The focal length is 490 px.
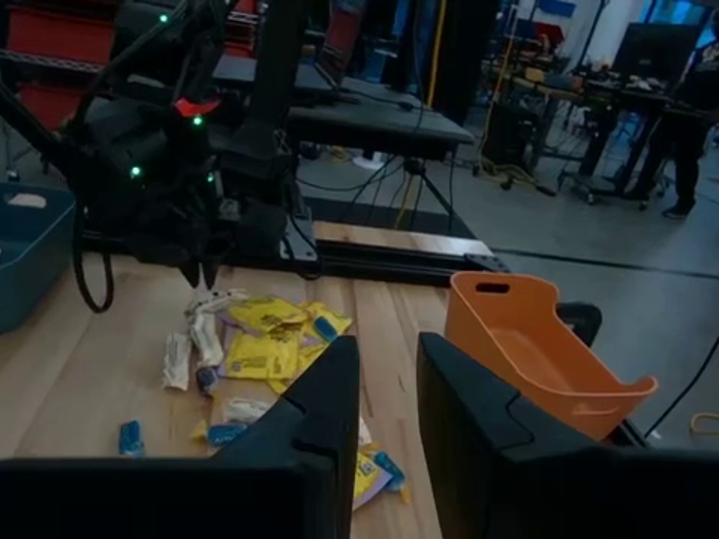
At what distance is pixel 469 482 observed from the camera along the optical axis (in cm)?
7.1

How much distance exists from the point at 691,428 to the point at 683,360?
1.811 ft

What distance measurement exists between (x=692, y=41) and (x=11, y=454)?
4875 mm

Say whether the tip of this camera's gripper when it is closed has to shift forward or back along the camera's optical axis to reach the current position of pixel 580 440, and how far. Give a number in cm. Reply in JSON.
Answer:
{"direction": "back", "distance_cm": 4.6}

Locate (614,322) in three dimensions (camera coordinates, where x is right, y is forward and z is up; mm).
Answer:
(1308, 2574, -274)

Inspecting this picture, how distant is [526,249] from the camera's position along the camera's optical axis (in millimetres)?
3249

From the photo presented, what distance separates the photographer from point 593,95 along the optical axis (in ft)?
14.19

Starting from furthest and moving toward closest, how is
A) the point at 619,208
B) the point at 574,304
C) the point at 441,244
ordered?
the point at 619,208 → the point at 441,244 → the point at 574,304

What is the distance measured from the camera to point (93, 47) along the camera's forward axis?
218.3cm

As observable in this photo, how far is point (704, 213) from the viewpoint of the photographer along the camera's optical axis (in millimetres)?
4916

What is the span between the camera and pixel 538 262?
10.122ft

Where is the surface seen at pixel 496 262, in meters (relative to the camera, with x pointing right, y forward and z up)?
(0.211, 0.771, 0.010)

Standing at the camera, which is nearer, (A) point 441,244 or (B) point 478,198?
(A) point 441,244

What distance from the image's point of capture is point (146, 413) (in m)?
0.40

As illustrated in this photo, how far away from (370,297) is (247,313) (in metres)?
0.18

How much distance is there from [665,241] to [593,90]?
4.711 ft

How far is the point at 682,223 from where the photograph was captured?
4464 millimetres

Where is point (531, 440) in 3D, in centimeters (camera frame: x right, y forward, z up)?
(2.1, 6.2, -2.1)

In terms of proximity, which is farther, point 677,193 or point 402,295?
point 677,193

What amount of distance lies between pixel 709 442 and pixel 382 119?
5.916ft

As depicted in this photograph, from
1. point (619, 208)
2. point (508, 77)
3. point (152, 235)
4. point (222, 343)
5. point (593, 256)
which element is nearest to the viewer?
point (152, 235)

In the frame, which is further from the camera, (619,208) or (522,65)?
(522,65)

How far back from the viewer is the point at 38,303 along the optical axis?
1.581 ft

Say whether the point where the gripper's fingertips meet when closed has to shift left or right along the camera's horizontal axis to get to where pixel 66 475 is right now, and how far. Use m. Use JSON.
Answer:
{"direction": "left", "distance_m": 0.025}

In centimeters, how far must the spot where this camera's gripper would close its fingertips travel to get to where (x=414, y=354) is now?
45.2

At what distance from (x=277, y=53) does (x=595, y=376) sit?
1.611 feet

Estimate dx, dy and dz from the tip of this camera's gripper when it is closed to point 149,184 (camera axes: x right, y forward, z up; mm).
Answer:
(-168, 260, 85)
